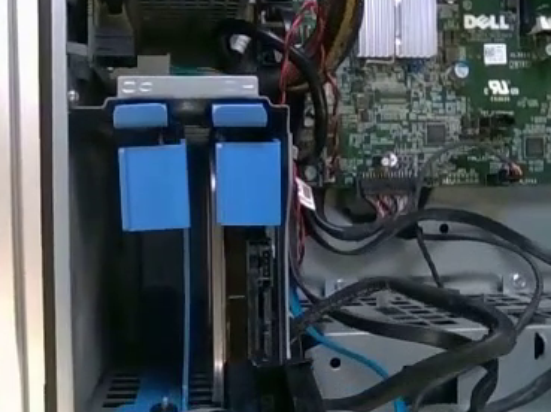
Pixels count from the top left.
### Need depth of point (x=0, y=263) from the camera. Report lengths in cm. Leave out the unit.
31.5

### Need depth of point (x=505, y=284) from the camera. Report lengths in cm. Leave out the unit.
35.7

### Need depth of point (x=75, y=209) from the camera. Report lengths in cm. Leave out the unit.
17.4

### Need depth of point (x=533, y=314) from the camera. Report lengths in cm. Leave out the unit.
26.7

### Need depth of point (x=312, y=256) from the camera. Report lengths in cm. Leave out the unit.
33.5

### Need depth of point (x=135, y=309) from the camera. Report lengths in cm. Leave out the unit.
31.1

